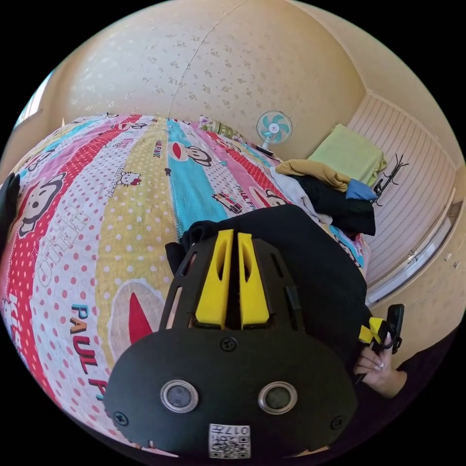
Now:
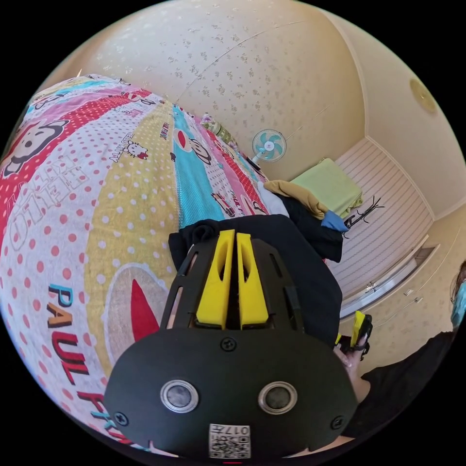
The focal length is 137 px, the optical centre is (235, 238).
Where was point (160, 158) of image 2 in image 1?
[154, 177]
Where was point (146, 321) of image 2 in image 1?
[141, 326]
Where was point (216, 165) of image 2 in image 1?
[218, 164]
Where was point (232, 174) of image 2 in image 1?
[239, 168]
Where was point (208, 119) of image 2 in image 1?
[204, 120]
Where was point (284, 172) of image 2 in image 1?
[299, 150]
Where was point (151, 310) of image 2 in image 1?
[146, 318]
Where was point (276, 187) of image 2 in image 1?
[288, 168]
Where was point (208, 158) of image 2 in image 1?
[208, 160]
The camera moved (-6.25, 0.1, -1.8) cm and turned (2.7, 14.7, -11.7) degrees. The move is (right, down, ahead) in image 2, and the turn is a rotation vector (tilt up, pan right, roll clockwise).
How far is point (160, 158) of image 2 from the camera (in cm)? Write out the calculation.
In image 1: (154, 177)
Lens distortion: too large to triangulate
Depth by eye ≈ 25.8 cm
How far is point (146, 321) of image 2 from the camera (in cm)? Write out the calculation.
In image 1: (141, 326)
Lens distortion: too large to triangulate
Depth by eye ≈ 9.2 cm
